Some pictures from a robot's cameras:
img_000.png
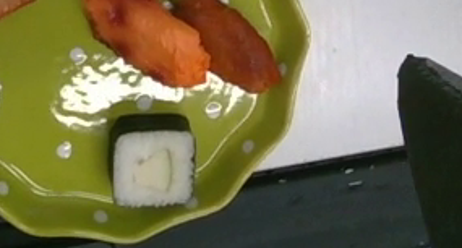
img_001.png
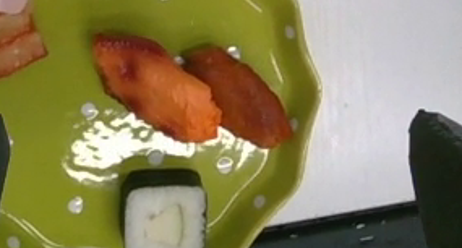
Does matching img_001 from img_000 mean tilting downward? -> no
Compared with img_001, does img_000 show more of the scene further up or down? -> down
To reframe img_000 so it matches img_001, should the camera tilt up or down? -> up
